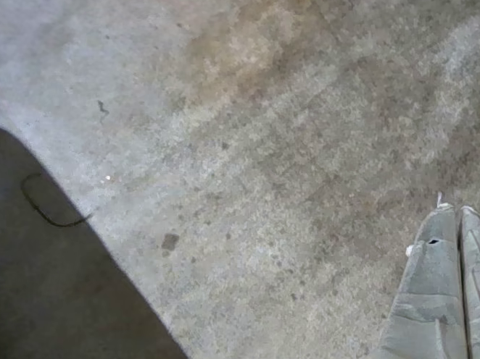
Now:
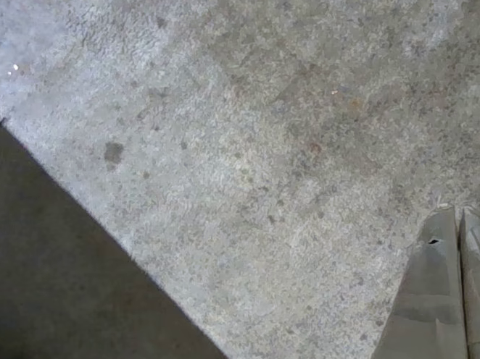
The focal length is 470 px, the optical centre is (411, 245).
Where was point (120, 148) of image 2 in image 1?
[176, 238]
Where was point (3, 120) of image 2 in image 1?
[88, 217]
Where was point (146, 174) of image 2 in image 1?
[193, 259]
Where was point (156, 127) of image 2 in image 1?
[208, 222]
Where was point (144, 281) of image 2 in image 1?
[176, 353]
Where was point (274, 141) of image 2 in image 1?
[301, 232]
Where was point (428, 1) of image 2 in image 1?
[422, 132]
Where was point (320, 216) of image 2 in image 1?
[334, 293]
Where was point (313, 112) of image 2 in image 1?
[334, 210]
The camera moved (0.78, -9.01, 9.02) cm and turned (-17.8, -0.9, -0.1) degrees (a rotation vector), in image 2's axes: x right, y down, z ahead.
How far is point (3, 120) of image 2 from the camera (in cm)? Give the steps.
Match in image 1: (88, 217)
Lens distortion: small
Without the rotation = (88, 217) rotated by (17.8, 0.9, 0.1) degrees = (77, 63)
Shift in x = 77 - 3 = 74 px
Pixels from centre = 77 - 411 = -334 px
Depth = (focal length * move right - pixels from centre * move ahead) / shift = (470 * 0.78 - (-334) * 9.02) / 74 = (366.6 - (-3012.68)) / 74 = 3379.28 / 74 = 45.7 cm
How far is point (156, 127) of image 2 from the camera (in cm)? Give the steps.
Match in image 1: (208, 222)
Lens distortion: small
Without the rotation = (208, 222) rotated by (17.8, 0.9, 0.1) degrees = (204, 69)
Shift in y = 69 - 127 = -58 px
Pixels from centre = 69 - 245 = -176 px
Depth = (focal length * move down - pixels from centre * move ahead) / shift = (470 * (-9.01) - (-176) * 9.02) / (-58) = (-4234.7 - (-1587.52)) / (-58) = -2647.18 / (-58) = 45.6 cm
